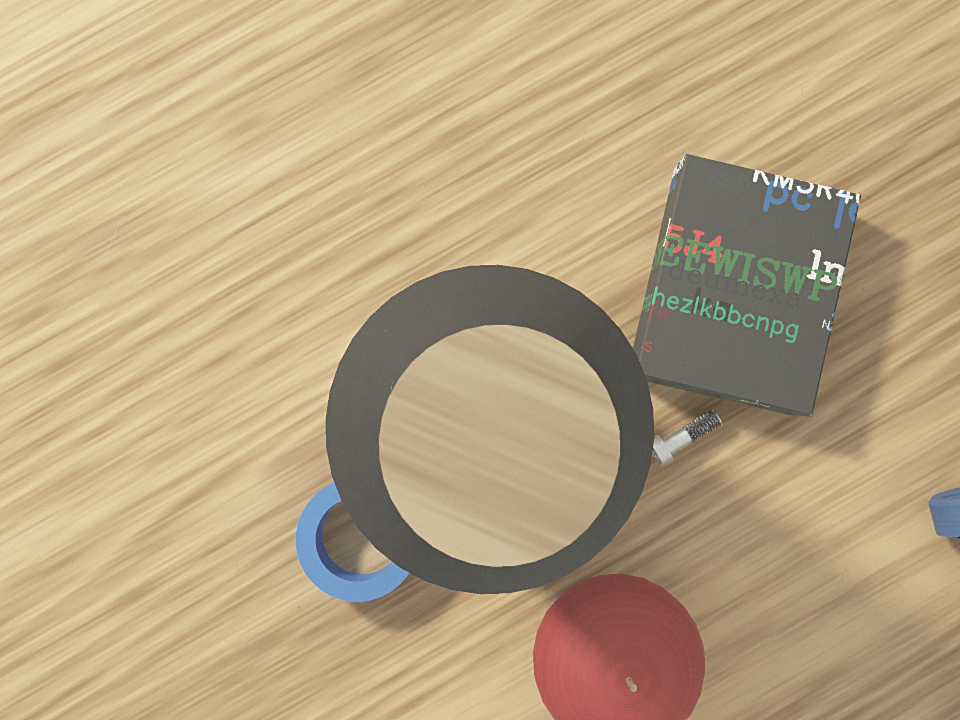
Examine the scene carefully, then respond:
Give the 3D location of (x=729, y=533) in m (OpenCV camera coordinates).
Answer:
(0.100, 0.070, 0.433)

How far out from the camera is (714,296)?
410 millimetres

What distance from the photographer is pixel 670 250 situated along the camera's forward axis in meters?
0.411

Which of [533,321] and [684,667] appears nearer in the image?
[533,321]

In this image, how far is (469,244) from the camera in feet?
1.437

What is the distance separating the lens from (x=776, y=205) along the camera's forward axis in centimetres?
41.2

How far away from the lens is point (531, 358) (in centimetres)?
13.5

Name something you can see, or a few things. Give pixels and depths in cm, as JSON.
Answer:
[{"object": "bolt", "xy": [683, 437], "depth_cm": 42.5}, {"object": "box", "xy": [745, 285], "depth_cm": 41.1}]

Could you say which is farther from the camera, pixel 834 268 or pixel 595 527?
pixel 834 268

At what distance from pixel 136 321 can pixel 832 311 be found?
274mm

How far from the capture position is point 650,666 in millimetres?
374

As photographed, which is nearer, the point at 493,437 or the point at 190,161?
the point at 493,437

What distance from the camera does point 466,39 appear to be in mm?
442

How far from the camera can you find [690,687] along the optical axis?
381 millimetres

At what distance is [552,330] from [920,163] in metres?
0.287

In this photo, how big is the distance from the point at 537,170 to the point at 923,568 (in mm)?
223

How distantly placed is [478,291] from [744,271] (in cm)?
20.7

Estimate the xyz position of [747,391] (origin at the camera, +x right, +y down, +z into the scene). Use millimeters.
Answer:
(101, 12, 409)
